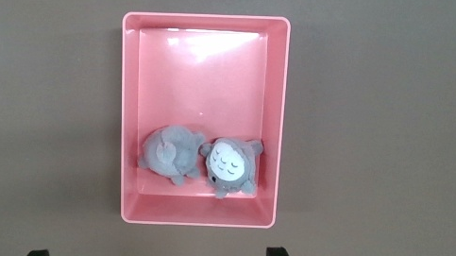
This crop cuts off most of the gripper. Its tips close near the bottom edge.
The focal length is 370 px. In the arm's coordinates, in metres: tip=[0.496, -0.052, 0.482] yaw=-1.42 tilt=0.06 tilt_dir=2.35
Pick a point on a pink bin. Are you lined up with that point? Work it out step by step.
Pink bin: at (131, 120)
Where the gripper would land: (186, 114)
Gap right in the image ≈ -0.089 m
Gap up in the image ≈ -0.003 m
Image right, in the arm's axes = (cos(yaw), sin(yaw)) = (cos(-1.42), sin(-1.42)) = (0.150, -0.989)
Image up, in the arm's axes = (-sin(yaw), cos(yaw)) = (0.989, 0.150)
Move = gap right × image right + gap up × image up = -0.089 × (0.150, -0.989) + (-0.003) × (0.989, 0.150) = (-0.016, 0.088) m
Goal = tip + move = (0.496, -0.052) + (-0.016, 0.088) = (0.480, 0.036) m
Distance to move = √((-0.016)² + 0.088²) = 0.089 m
Lined up (within 0.02 m)? 0.089 ≥ 0.02, so no
